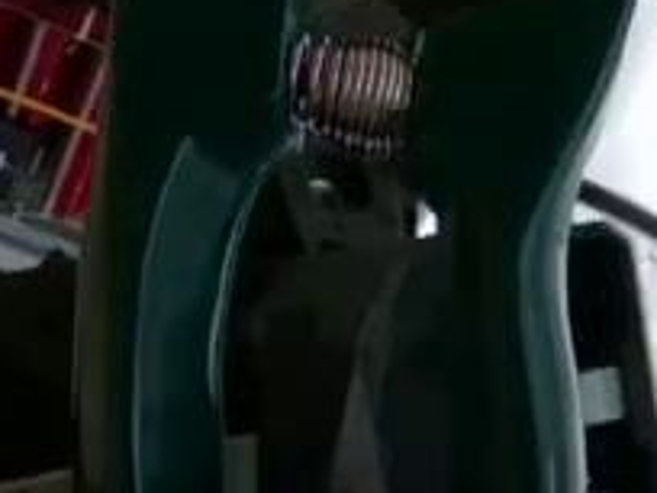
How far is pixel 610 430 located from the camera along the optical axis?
0.166 metres

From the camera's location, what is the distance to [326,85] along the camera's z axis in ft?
0.360

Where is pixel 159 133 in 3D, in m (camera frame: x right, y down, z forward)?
(-0.017, -0.011, 0.107)

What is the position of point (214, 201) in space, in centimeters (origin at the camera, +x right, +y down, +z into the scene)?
(-1.1, -0.4, 10.8)

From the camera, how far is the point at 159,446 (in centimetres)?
10.4

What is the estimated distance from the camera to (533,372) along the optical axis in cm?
9.2

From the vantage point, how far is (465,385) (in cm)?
9.4

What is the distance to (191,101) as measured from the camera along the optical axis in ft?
0.355

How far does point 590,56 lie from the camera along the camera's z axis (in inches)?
3.97

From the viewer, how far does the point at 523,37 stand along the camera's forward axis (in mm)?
103

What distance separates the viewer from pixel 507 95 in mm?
101

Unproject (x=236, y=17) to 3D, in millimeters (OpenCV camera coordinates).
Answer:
(-9, -23, 109)

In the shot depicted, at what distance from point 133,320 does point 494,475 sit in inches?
1.54

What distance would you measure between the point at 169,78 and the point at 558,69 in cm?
3.9
